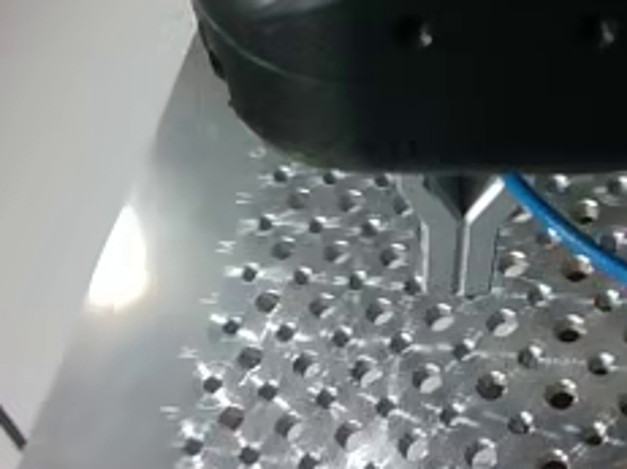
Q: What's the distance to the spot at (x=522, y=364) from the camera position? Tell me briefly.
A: Depth: 0.239 m.
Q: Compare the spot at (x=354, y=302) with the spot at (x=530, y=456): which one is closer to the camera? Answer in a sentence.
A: The spot at (x=530, y=456) is nearer.
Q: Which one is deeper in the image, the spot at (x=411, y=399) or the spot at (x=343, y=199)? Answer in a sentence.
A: The spot at (x=343, y=199) is the more distant one.
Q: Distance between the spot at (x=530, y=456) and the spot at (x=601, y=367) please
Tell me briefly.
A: About 0.034 m apart.
